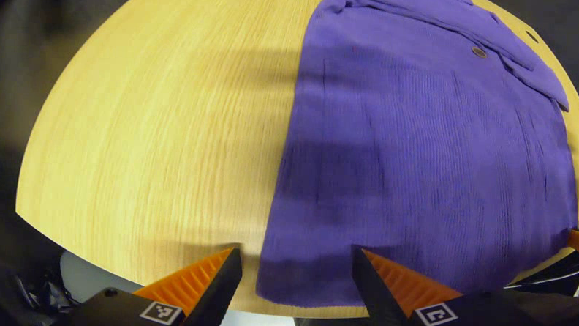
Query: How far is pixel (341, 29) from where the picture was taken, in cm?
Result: 20.6 centimetres, roughly.
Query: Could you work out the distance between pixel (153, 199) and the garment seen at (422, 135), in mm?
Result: Just about 225 millimetres.
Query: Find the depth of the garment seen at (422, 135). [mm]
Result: The garment seen at (422, 135) sits about 166 millimetres away.
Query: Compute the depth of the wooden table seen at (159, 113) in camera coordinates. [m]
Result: It's roughly 0.186 metres from the lens.
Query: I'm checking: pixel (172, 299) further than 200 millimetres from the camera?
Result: No
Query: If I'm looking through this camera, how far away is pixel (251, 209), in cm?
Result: Maybe 16.1 centimetres.
